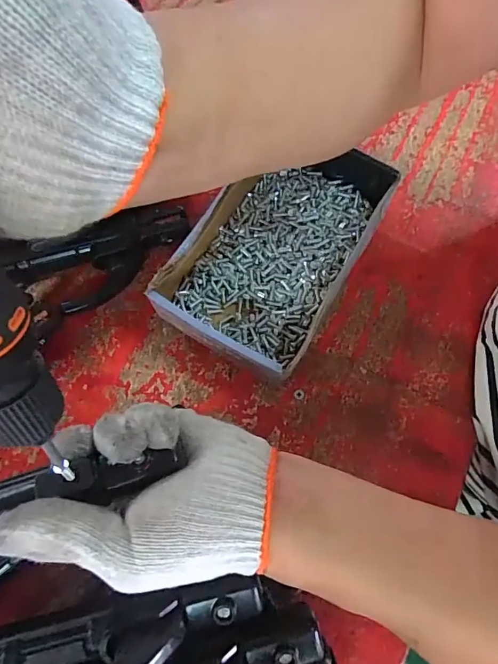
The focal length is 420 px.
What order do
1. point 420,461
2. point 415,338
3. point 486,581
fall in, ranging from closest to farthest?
point 486,581 → point 420,461 → point 415,338

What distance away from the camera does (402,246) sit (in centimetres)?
37.8

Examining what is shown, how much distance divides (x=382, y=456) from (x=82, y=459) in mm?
216

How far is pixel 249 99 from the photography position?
0.168 metres

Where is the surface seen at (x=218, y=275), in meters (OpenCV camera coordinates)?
(-0.026, -0.049, 0.357)

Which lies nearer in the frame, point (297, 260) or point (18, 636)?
point (18, 636)

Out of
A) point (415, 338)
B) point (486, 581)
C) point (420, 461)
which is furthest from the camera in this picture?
point (415, 338)

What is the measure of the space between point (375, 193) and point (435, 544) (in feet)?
0.933

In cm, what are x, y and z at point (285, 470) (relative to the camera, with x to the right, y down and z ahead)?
(2.1, 8.1, 24.4)

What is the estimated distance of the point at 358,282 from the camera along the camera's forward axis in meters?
0.366

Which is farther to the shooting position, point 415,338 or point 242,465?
point 415,338

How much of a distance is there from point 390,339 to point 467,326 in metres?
0.067

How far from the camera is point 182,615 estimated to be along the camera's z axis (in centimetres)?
23.5

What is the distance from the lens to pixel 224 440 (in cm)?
23.9

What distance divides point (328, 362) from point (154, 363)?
14.4cm

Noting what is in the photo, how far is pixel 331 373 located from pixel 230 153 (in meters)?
0.216

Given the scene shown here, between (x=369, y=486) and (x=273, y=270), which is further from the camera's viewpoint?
(x=273, y=270)

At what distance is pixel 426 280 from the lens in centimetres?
36.8

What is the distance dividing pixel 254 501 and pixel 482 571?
0.131m

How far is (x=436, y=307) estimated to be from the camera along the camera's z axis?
1.180ft

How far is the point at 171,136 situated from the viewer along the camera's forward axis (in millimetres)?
134

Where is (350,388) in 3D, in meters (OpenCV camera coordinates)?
(0.082, 0.045, 0.336)

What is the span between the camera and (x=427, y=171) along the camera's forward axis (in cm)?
40.5
